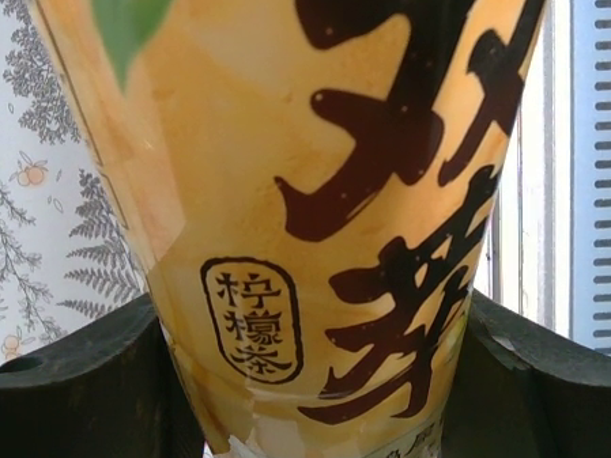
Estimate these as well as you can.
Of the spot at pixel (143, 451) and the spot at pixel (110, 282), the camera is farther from the spot at pixel (110, 282).
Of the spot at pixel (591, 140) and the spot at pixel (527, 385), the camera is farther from the spot at pixel (591, 140).
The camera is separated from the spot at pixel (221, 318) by 2.7 in.
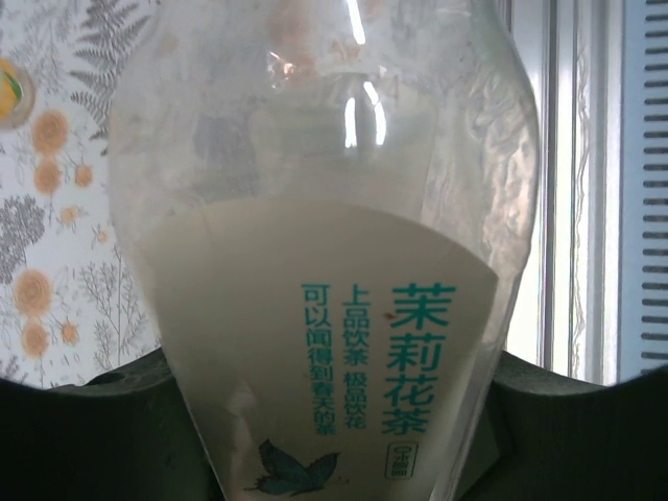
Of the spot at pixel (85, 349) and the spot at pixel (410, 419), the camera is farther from the spot at pixel (85, 349).
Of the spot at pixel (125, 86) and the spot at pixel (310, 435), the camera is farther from the spot at pixel (125, 86).
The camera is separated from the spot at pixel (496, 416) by 3.0 in.
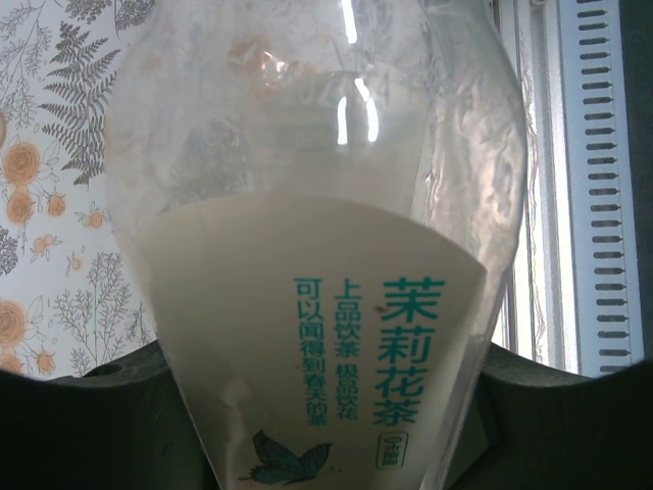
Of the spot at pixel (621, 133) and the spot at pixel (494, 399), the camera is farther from the spot at pixel (621, 133).
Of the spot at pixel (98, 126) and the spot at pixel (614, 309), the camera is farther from the spot at pixel (98, 126).
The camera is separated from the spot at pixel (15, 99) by 14.7 in.
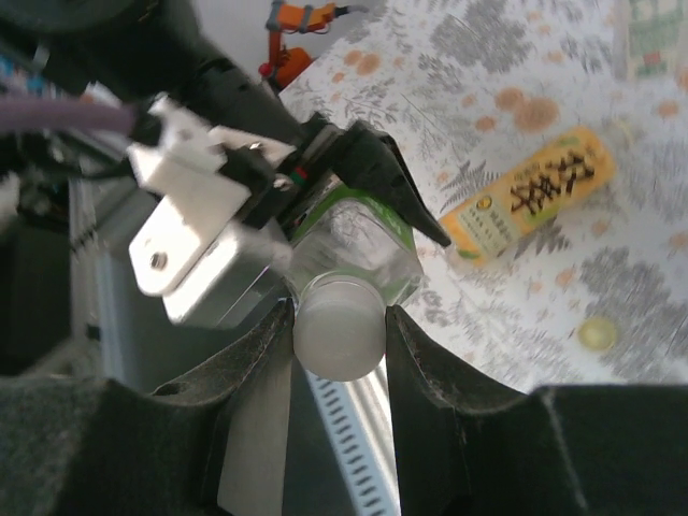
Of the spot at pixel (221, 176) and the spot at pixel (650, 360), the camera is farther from the spot at pixel (650, 360).
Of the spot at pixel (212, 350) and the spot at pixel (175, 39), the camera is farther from the spot at pixel (212, 350).
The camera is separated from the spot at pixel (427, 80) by 22.6 in.
